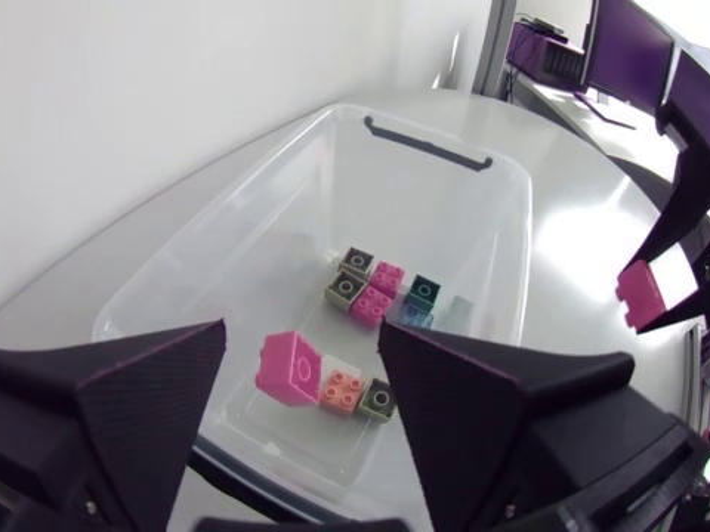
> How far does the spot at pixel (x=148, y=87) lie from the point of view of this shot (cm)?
Roughly 34 centimeters
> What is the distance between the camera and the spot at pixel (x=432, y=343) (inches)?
Roughly 3 inches
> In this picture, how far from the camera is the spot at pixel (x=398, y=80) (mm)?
Roughly 872 millimeters
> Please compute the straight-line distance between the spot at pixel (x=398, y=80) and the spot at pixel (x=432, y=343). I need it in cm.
Roughly 98 centimeters
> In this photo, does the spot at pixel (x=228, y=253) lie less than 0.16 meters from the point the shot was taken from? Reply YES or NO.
NO
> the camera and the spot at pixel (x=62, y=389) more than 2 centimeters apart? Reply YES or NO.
YES
